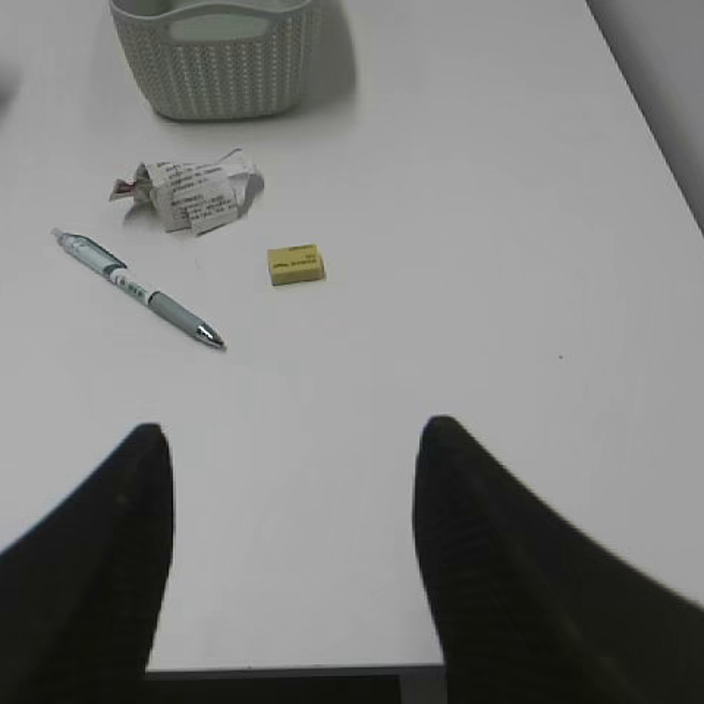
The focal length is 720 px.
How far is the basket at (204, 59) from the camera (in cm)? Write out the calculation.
Actual size ~ 12.6 cm
Opposite edges: (128, 60), (310, 60)
Size in the image = 310 - 128 = 182 px
Depth = focal length * actual size / size in the image = 720 * 12.6 / 182 = 49.8 cm
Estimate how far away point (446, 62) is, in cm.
58.1
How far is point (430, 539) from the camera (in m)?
0.110
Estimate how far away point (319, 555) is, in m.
0.340
